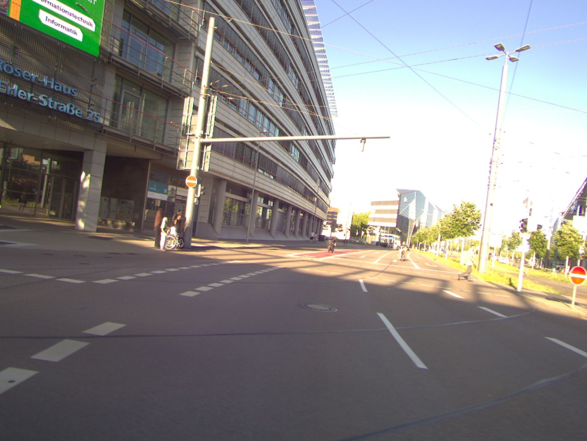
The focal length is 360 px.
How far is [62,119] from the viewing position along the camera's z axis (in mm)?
16400

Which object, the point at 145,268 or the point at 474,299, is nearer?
the point at 145,268

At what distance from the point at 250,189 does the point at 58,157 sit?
14.4 m

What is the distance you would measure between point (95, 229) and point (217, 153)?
30.9ft

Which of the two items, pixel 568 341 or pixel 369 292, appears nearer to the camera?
pixel 568 341

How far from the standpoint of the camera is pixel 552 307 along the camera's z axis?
38.8 feet

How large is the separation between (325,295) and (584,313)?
8813 mm

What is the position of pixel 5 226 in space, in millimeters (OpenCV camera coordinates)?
(-10779, 222, 13404)

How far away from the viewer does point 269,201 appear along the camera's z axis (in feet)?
124

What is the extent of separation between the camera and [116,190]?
22549mm

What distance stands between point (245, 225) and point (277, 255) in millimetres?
13132

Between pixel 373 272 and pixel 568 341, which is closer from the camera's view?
pixel 568 341

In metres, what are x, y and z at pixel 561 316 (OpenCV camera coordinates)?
(7.43, 2.57, 10.07)

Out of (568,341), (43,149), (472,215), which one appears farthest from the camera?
(472,215)

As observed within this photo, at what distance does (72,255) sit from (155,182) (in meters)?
13.7

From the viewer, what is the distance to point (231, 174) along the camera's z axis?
1033 inches

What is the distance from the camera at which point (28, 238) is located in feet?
38.6

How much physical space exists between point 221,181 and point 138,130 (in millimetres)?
7374

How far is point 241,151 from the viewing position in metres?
31.1

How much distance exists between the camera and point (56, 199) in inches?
954

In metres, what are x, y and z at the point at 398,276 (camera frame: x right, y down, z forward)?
(4.55, 2.32, 15.65)

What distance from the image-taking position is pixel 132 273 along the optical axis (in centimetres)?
773

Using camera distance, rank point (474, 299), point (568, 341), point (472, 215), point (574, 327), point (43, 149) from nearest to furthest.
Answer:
point (568, 341) → point (574, 327) → point (474, 299) → point (43, 149) → point (472, 215)
